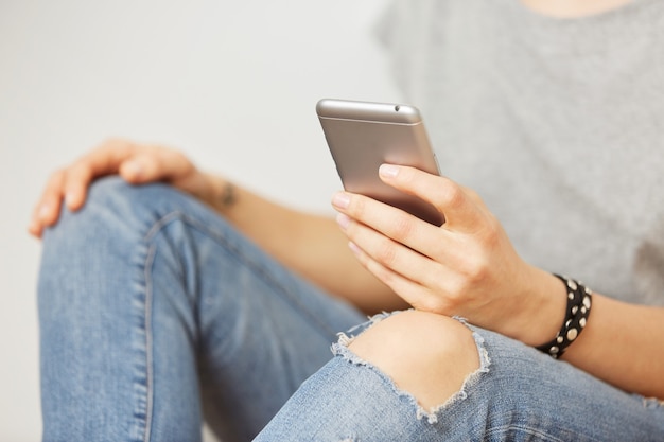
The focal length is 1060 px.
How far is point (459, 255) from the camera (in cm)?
66.2
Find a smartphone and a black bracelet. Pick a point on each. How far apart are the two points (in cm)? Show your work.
Smartphone: pixel (378, 147), depth ≈ 66.6 cm
Black bracelet: pixel (571, 318), depth ≈ 70.3 cm
Offset across the image ≈ 17.1 cm
Depth offset = 70.3 - 66.6 = 3.7 cm
Straight-line distance = √(offset across the image² + depth offset²) = √(17.1² + 3.7²) = 17.5 cm
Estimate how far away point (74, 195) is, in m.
0.83
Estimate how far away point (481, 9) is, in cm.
95.4
